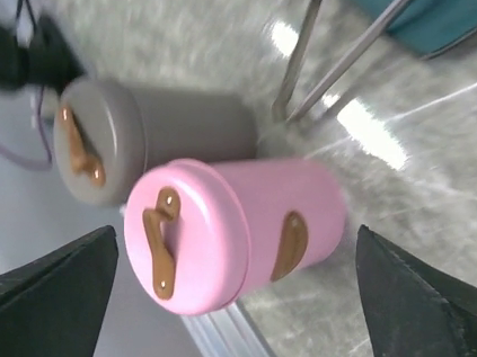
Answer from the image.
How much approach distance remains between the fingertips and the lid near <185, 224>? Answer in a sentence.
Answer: The remaining forward travel before the fingers are even with the lid near <185, 224> is 8 centimetres.
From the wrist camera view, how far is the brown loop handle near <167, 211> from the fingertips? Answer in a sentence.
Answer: Measured from the fingertips, the brown loop handle near <167, 211> is 15 centimetres away.
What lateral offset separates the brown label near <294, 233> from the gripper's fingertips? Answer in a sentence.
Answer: With respect to the gripper tips, the lateral displacement of the brown label near <294, 233> is 4 centimetres right.
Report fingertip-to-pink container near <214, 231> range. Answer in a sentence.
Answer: Right now, the pink container is 13 centimetres from the gripper tips.
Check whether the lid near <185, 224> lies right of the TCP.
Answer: no
